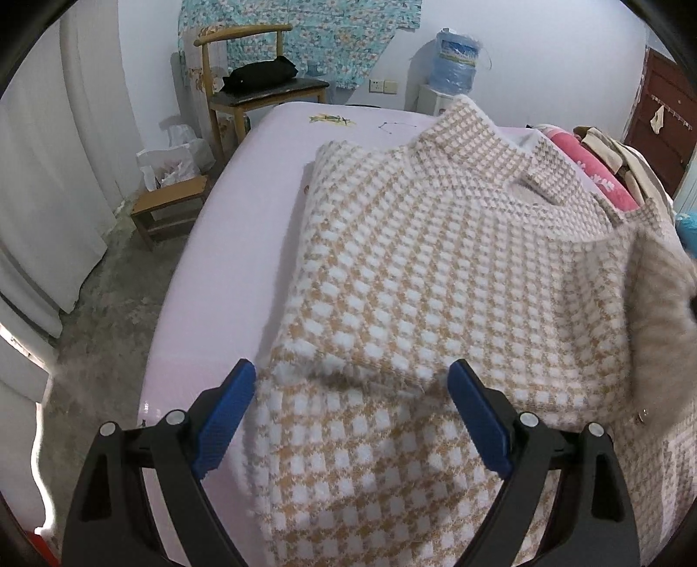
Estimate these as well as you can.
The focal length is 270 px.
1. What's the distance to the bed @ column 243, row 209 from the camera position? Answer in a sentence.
The bed @ column 243, row 209 sits about 20.5 centimetres away.
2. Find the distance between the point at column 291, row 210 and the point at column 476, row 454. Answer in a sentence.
That's roughly 20.6 centimetres.
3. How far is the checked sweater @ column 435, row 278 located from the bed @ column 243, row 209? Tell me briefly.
16.1 centimetres
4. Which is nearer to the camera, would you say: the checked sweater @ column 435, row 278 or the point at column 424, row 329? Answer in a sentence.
I'd say the point at column 424, row 329.
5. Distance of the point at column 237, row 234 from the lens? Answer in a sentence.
It's 18.7 centimetres away.
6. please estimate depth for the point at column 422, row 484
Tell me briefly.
About 9.7 centimetres.
